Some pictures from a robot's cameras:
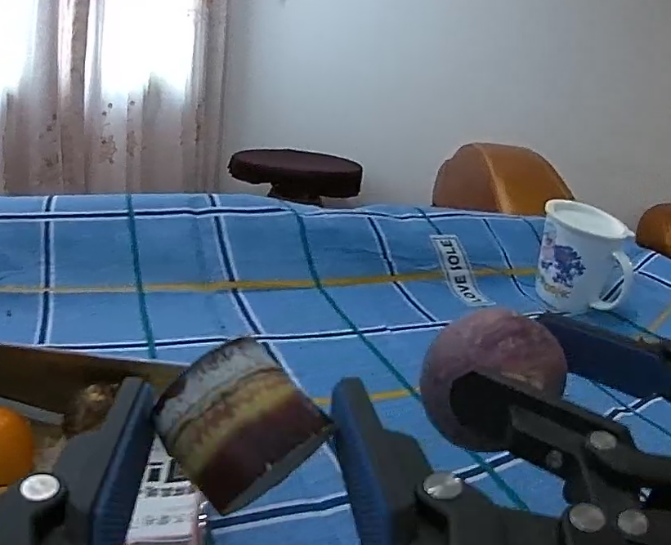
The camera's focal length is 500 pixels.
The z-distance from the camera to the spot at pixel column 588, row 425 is 11.1 centimeters.
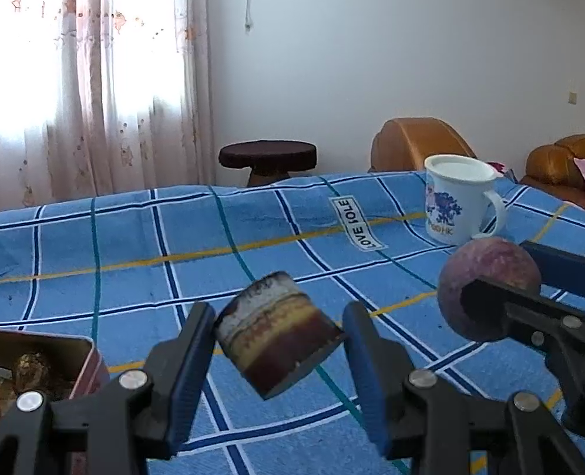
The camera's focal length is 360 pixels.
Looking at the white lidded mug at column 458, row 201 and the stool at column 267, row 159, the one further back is the stool.
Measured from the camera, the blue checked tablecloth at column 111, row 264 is 35.6 centimeters away.
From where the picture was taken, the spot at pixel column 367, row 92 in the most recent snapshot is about 232.0 centimeters away.
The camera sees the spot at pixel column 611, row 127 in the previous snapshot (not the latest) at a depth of 235.6 centimeters.
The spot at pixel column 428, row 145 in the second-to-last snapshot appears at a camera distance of 251.7 centimeters.
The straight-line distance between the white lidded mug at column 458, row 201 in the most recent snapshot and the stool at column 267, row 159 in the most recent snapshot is 172.3 centimeters.
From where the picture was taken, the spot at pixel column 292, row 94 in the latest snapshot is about 239.9 centimeters away.
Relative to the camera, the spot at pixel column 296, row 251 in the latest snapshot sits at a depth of 40.3 centimeters.
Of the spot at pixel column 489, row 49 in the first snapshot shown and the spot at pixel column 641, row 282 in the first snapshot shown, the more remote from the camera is the spot at pixel column 489, row 49 in the first snapshot shown.
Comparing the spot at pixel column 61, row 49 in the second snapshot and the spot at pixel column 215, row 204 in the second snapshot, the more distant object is the spot at pixel column 61, row 49 in the second snapshot.
